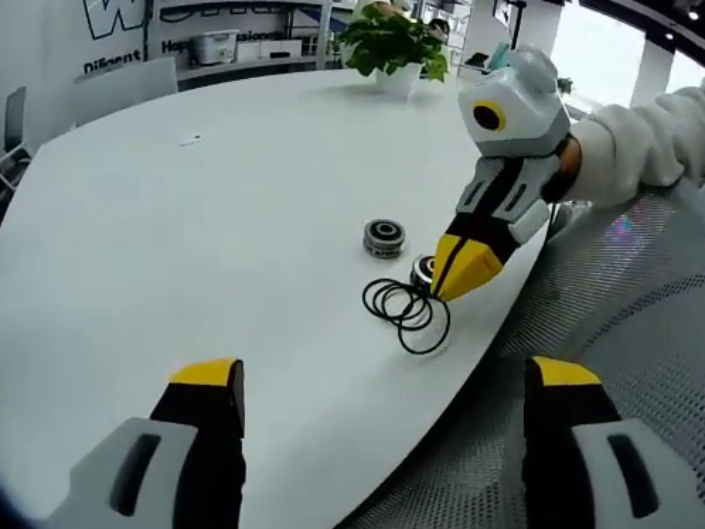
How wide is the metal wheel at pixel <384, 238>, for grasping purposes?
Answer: 41 mm.
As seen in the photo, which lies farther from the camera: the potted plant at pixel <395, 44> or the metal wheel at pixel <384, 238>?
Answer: The potted plant.
